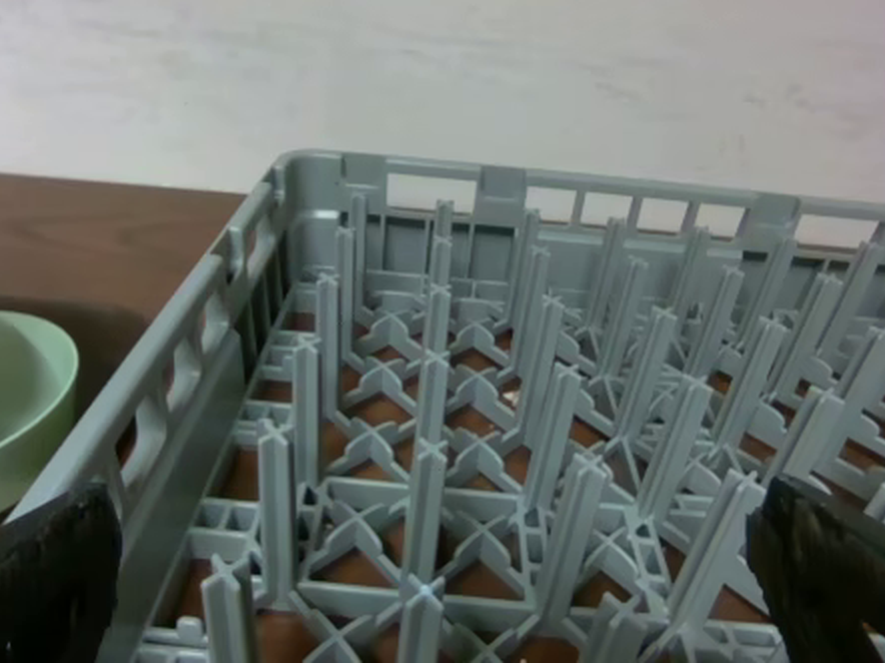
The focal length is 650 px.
Prompt: How much lateral travel brings the tool tip in line with the rack seen at x=593, y=503 in m? Return JSON. Use signs: + is left.
Response: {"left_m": -0.059}

Prompt: Tool tip moves 0.2 m along its heading. Still short of the rack seen at x=593, y=503 afterwards? Return JSON.
Response: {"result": false}

